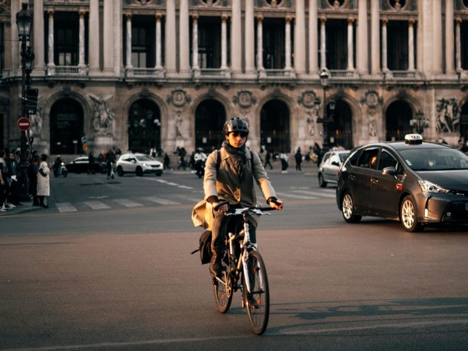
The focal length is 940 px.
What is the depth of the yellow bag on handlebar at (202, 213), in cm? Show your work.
Opposite edges: (203, 199), (203, 228)
Actual size ≈ 31.0 cm
Size in pixels = 228 − 199 = 29 px
Distance from the camera = focal length × actual size / size in pixels = 940 × 31.0 / 29 = 1004.8 cm
